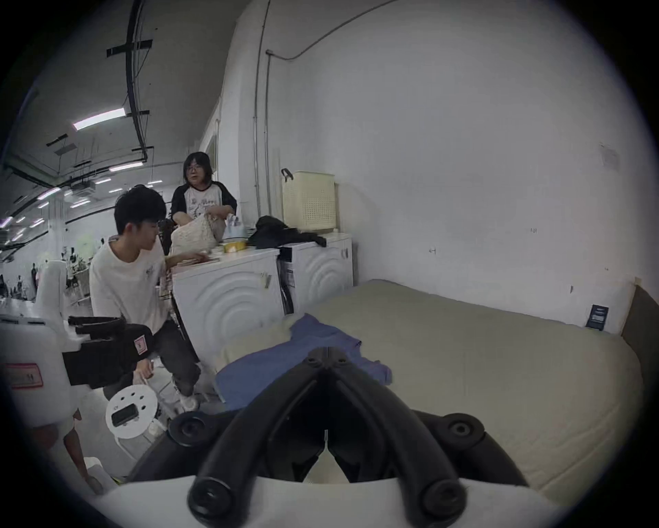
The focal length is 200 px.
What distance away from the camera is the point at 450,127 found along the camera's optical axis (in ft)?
2.76

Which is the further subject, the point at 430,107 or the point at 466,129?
the point at 430,107

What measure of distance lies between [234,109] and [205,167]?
1.08 meters

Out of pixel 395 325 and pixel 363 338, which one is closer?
pixel 363 338

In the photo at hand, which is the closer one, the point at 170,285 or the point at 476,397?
the point at 476,397

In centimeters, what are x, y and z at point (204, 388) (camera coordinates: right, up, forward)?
(-81.1, -80.6, 92.6)

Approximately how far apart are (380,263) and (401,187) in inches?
23.40

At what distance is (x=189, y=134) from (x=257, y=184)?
5.44 m

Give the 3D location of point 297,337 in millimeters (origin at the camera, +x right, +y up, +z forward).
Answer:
(-141, -317, 799)

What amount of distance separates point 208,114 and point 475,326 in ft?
22.20

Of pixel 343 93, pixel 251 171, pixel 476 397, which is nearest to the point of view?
pixel 476 397

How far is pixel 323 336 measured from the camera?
2.632 ft

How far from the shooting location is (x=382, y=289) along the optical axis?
125.7 cm

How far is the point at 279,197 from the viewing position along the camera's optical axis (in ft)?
6.33

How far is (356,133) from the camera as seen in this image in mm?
1352

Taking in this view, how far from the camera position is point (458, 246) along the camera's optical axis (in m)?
1.02

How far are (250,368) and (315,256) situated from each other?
30.48 inches

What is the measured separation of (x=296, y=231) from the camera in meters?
1.31

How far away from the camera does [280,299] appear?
3.570 feet

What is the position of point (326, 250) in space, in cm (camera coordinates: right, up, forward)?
(-1.8, 9.3, 129.3)

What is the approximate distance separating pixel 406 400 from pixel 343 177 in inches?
62.68

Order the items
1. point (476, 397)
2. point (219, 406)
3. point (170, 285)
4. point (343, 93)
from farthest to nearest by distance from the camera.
point (343, 93) → point (219, 406) → point (170, 285) → point (476, 397)

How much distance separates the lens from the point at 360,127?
1.31m
